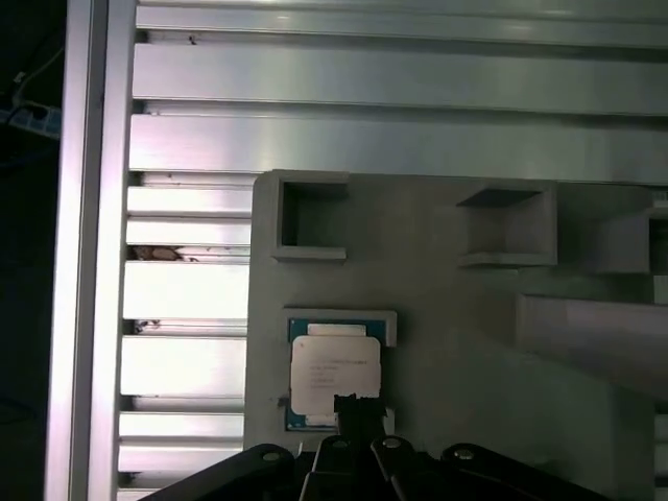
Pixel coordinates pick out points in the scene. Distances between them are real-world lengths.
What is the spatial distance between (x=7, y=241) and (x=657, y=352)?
1262 millimetres

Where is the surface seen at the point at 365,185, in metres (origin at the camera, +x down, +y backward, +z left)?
(-0.037, -0.220, -0.017)

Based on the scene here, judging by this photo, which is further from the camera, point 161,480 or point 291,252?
point 161,480

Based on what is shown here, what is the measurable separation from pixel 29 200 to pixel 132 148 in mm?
1021

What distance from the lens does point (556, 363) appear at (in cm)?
21.9

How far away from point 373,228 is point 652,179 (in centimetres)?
16.3

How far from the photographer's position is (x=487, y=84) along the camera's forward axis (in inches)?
9.06

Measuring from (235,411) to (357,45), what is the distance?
21.2 centimetres

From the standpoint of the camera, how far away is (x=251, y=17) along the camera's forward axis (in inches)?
8.99

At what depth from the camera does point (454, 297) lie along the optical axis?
0.22 meters

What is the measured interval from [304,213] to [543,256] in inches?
4.58

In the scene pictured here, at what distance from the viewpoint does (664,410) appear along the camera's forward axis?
0.736 ft

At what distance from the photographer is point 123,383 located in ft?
0.71

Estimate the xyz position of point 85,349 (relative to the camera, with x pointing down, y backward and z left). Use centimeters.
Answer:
(5.0, -21.7, 13.2)

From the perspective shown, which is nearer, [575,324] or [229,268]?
[575,324]

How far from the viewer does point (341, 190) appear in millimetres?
198

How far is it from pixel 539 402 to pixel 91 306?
24.4 centimetres

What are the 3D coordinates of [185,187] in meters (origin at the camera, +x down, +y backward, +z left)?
(-0.037, -0.223, 0.081)

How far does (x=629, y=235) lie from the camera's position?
0.617 feet

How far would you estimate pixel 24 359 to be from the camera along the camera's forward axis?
3.287 ft

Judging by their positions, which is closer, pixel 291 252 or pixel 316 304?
pixel 291 252
